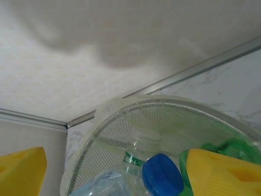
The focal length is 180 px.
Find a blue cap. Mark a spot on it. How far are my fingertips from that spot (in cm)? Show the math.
Where the fingertips would meet: pixel (116, 157), depth ≈ 9.3 cm
Blue cap: pixel (162, 175), depth ≈ 13.4 cm
Ahead = object depth - fingertip depth = 13.4 - 9.3 = 4.1 cm
Right of the fingertips ≈ 3.5 cm
Down from the fingertips ≈ 2.9 cm
Straight-line distance = √(ahead² + right² + down²) = √(4.1² + 3.5² + 2.9²) = 6.1 cm
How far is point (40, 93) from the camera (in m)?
0.597
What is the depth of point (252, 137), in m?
0.114
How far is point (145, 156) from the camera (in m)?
0.204
